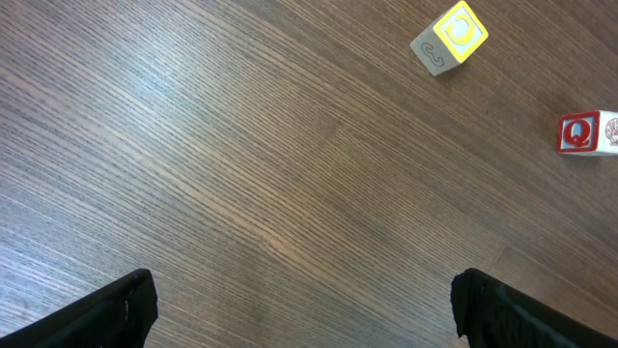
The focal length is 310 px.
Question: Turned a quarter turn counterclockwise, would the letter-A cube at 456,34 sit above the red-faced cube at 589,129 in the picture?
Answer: no

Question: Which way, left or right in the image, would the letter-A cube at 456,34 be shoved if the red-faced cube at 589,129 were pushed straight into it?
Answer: left

